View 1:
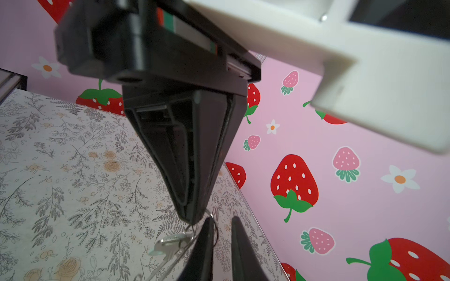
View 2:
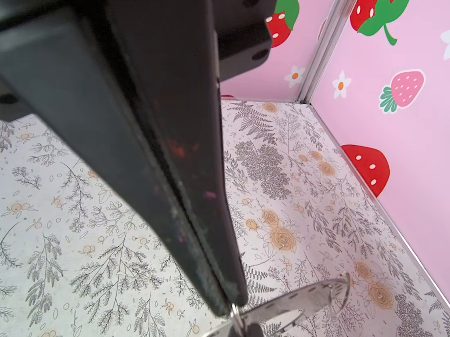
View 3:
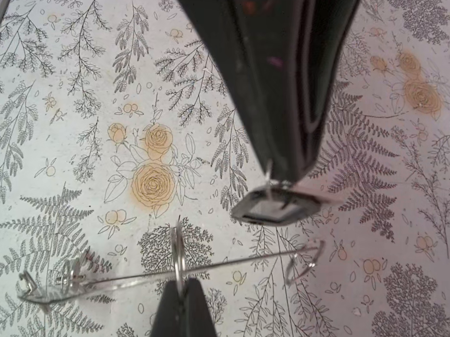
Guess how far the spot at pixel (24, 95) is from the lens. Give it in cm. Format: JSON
{"answer_cm": 28.4}
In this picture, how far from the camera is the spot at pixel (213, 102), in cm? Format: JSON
{"answer_cm": 32.9}
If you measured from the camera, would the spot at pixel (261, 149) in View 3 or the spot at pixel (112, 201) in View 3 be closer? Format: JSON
{"answer": "spot at pixel (261, 149) in View 3"}
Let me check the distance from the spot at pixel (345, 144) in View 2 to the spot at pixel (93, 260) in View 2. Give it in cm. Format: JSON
{"answer_cm": 58.5}
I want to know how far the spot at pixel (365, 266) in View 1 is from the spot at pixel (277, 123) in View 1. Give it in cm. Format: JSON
{"answer_cm": 47.3}
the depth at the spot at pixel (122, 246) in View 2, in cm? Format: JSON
{"answer_cm": 38.2}
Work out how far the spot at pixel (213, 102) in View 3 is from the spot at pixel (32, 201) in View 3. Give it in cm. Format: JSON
{"answer_cm": 18.7}
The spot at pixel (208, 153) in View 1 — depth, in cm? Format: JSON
{"answer_cm": 8.1}
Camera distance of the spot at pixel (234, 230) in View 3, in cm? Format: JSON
{"answer_cm": 29.9}
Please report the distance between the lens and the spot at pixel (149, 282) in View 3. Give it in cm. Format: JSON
{"answer_cm": 27.2}
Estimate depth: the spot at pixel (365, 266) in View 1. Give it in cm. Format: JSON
{"answer_cm": 40.5}
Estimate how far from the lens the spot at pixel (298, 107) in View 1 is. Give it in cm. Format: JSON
{"answer_cm": 61.9}
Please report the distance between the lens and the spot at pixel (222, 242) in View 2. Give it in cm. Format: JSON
{"answer_cm": 7.2}
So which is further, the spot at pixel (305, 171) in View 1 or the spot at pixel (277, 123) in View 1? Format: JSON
{"answer": "spot at pixel (277, 123) in View 1"}
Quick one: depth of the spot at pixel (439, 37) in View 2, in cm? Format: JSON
{"answer_cm": 45.5}
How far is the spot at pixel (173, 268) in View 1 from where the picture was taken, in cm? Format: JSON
{"answer_cm": 34.0}
